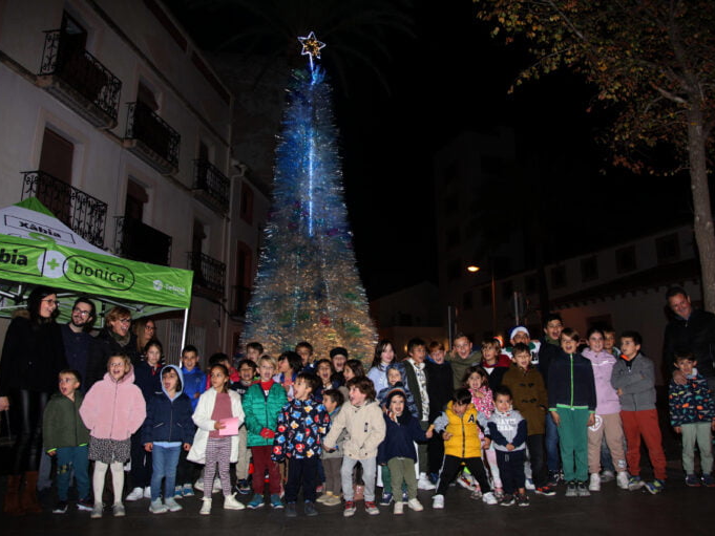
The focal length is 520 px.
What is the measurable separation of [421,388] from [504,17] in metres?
6.50

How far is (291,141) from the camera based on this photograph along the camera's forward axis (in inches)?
406

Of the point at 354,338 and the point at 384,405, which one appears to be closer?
the point at 384,405

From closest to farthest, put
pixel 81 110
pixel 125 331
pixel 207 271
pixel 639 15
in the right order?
1. pixel 125 331
2. pixel 639 15
3. pixel 81 110
4. pixel 207 271

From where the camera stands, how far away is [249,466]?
280 inches

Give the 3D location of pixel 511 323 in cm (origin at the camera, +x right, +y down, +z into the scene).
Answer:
(1022, 369, 3479)

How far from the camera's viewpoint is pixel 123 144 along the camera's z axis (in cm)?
1447

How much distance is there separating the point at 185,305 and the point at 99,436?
2757mm

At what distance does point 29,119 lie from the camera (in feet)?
36.9

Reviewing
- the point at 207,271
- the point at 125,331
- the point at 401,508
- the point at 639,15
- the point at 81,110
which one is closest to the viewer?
the point at 401,508

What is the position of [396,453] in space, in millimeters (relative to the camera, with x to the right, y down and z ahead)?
(442, 2121, 5980)

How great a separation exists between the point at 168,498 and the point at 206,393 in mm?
1195

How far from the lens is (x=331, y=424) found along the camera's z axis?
624cm

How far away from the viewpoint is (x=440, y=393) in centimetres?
744

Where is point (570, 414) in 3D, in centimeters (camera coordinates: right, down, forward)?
(264, 182, 652)

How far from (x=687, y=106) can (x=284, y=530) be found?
8982 millimetres

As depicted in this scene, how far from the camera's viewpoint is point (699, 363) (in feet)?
22.6

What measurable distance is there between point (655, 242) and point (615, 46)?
61.4ft

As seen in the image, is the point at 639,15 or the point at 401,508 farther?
the point at 639,15

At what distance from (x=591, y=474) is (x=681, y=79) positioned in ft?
21.7

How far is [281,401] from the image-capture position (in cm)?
649

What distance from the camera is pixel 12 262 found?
630 cm

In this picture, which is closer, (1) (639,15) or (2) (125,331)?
(2) (125,331)
